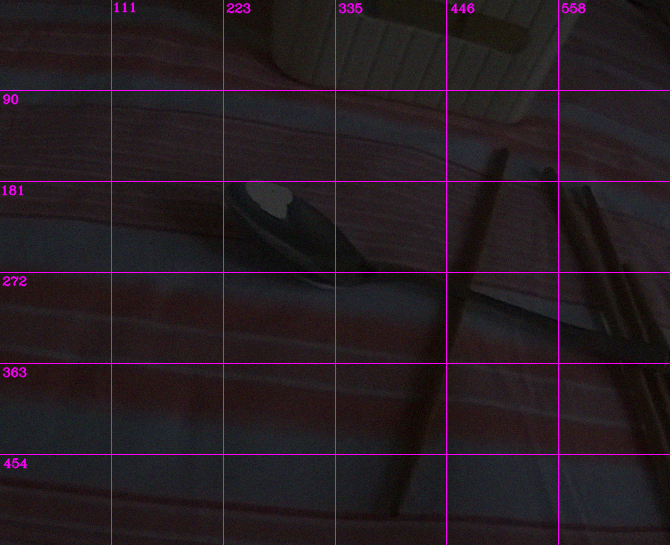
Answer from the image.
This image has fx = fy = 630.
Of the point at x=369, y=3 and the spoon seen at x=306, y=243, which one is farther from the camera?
point at x=369, y=3
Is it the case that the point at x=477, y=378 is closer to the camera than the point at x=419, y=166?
yep
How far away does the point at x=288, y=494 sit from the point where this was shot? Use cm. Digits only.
18.3
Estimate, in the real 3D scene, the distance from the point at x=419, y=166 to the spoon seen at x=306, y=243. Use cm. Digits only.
9.7
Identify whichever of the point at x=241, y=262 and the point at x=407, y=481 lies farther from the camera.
point at x=241, y=262
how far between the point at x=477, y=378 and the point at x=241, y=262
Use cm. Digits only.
10.1
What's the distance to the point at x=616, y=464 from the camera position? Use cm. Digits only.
22.3
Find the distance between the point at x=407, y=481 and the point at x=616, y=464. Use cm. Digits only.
9.3
